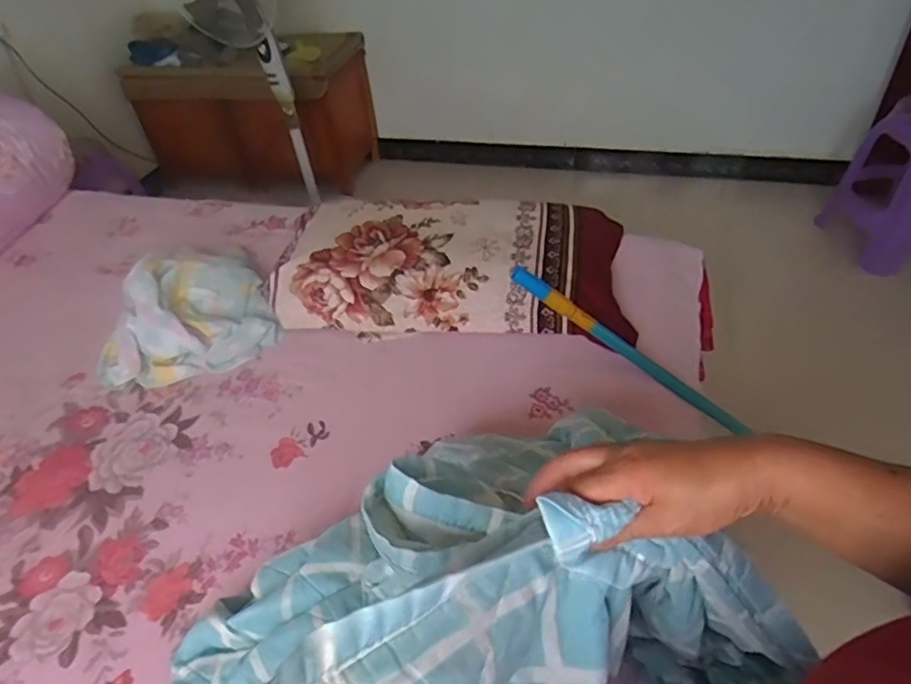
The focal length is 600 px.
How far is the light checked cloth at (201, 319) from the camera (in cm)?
111.7
